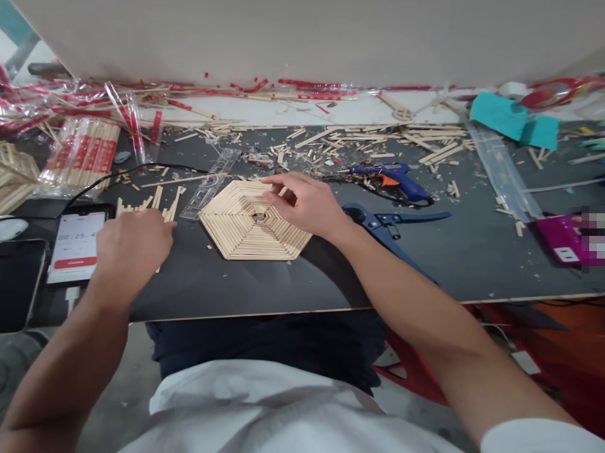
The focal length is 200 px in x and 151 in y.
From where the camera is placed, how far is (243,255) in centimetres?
28.5

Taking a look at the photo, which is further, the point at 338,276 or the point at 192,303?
the point at 338,276

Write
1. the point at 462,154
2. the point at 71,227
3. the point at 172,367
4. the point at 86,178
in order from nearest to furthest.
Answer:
the point at 71,227 < the point at 86,178 < the point at 172,367 < the point at 462,154

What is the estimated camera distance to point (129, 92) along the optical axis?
11.97 inches

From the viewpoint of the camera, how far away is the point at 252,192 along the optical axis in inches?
12.95

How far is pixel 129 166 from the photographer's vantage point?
0.948 ft

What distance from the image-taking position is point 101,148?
0.895 ft

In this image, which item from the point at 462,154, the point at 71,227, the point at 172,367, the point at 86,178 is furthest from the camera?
the point at 462,154

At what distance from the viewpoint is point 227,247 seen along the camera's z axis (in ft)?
0.92

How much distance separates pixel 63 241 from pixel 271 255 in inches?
11.95

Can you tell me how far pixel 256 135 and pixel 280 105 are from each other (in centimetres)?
11.9

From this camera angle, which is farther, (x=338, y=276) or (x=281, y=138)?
(x=281, y=138)

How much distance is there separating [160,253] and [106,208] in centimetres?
18.4

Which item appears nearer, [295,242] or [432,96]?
[295,242]

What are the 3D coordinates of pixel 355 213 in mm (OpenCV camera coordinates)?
(82, -28, 371)

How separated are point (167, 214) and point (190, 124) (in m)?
0.26

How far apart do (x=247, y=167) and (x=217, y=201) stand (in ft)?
0.37

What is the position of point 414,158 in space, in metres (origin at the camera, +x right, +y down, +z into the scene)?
(0.205, -0.172, 0.466)

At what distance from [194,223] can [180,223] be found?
0.02 metres

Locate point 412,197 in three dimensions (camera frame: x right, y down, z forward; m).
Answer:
(0.170, -0.062, 0.392)

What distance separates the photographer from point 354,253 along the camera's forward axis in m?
0.29

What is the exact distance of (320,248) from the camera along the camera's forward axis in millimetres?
332

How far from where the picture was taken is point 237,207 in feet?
1.02
